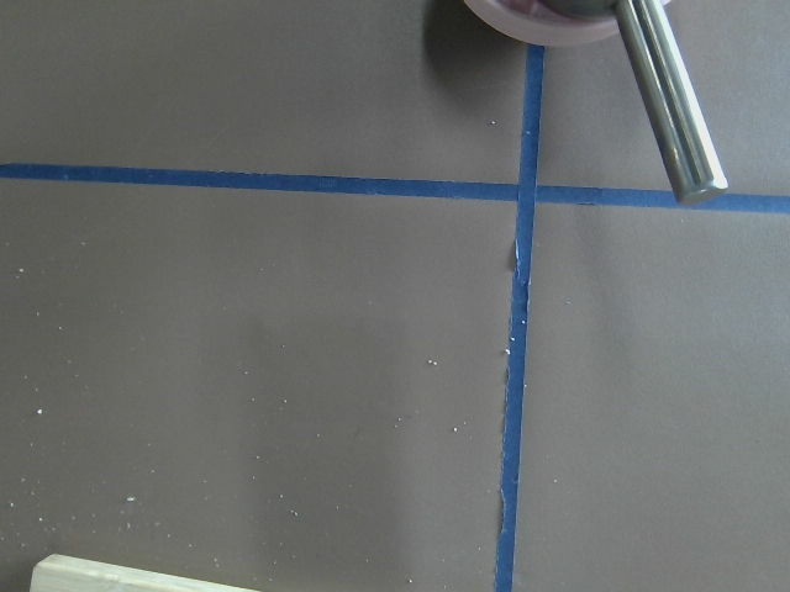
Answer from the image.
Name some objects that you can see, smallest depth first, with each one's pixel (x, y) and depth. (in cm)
metal ladle: [690, 159], 22.5 cm
pink bowl: [528, 21], 28.0 cm

